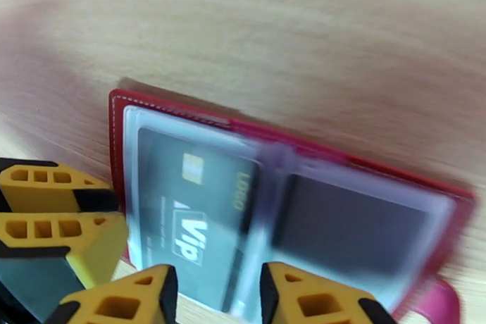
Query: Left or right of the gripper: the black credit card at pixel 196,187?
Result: I'm going with left.
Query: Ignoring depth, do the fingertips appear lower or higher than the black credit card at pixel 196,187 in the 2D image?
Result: The fingertips are lower in the 2D image.
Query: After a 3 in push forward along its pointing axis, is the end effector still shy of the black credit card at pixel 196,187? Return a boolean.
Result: false
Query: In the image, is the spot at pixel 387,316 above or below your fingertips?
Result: In the image, the spot at pixel 387,316 is below the fingertips.
